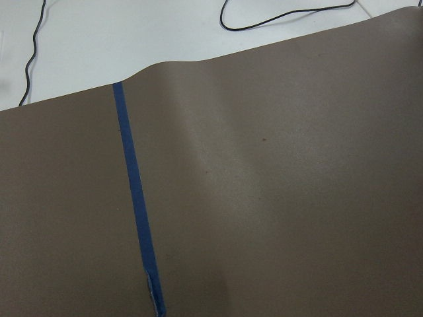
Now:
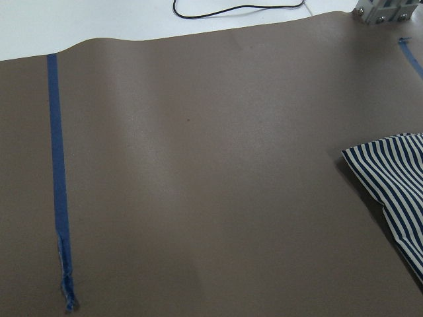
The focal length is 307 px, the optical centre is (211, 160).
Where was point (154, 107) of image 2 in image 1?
[227, 129]
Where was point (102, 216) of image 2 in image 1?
[189, 250]
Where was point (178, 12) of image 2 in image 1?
[225, 25]
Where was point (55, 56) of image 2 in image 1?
[120, 84]
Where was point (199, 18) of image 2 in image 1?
[249, 29]
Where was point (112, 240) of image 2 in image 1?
[203, 276]
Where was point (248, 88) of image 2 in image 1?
[323, 100]
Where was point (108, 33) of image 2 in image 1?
[159, 54]
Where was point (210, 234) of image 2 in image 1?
[307, 266]
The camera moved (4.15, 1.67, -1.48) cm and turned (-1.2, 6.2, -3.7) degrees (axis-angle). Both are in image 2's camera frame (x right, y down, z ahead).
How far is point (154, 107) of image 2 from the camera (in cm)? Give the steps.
In image 1: (227, 129)
Lens distortion: small
Corrected for the turn = (227, 129) rotated by (1.2, -6.2, 3.7) degrees = (196, 123)
Disparity in x = 196 - 154 = 42 px
Pixels from centre = 196 - 211 = -15 px
Depth = (focal length * move right - pixels from centre * move ahead) / disparity = (307 * 4.15 - (-15) * (-1.48)) / 42 = (1274.05 - 22.2) / 42 = 1251.85 / 42 = 29.8 cm
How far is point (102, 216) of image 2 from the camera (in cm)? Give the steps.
In image 1: (189, 250)
Lens distortion: small
Corrected for the turn = (189, 250) rotated by (1.2, -6.2, 3.7) degrees = (150, 242)
Disparity in x = 150 - 102 = 48 px
Pixels from centre = 150 - 211 = -61 px
Depth = (focal length * move right - pixels from centre * move ahead) / disparity = (307 * 4.15 - (-61) * (-1.48)) / 48 = (1274.05 - 90.28) / 48 = 1183.77 / 48 = 24.7 cm
